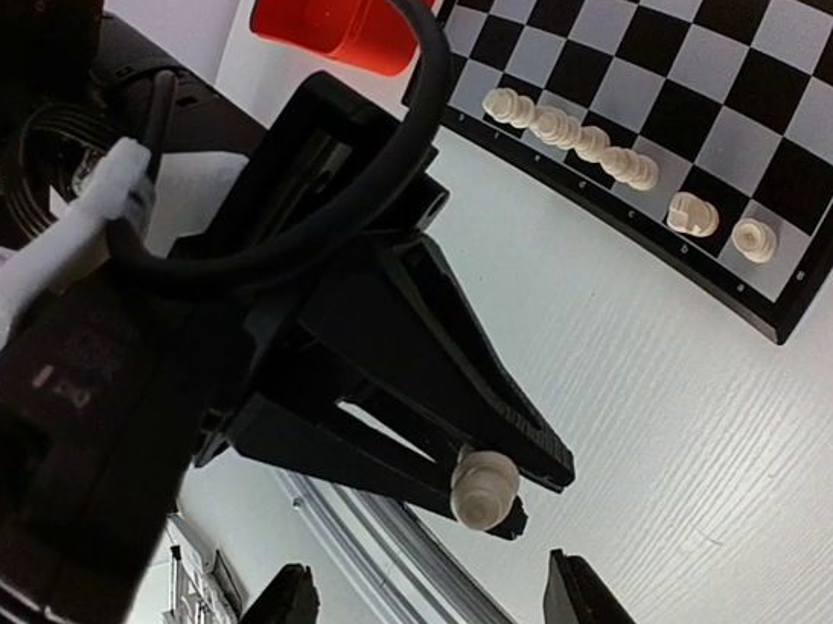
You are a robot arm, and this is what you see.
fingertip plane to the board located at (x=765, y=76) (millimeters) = 148
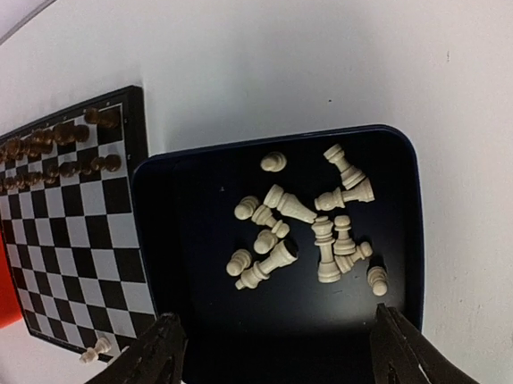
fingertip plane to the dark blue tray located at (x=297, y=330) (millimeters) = 91
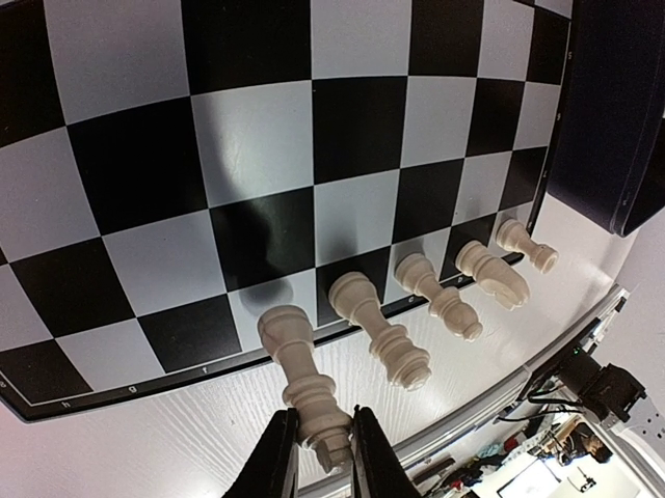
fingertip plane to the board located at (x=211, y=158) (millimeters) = 26
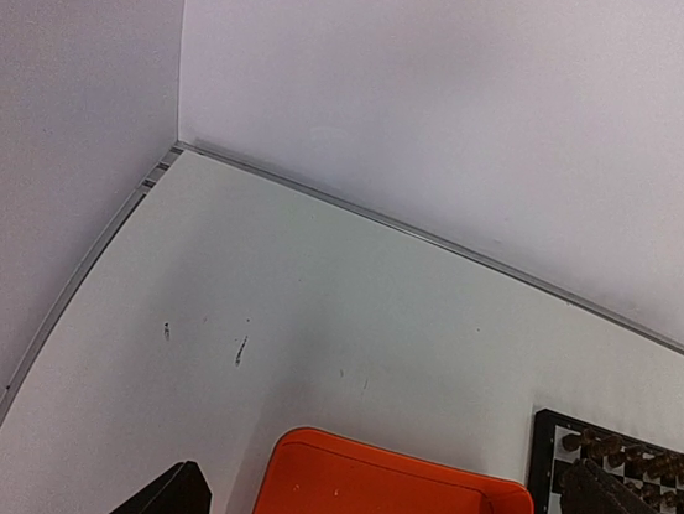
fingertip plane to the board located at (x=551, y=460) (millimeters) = 169
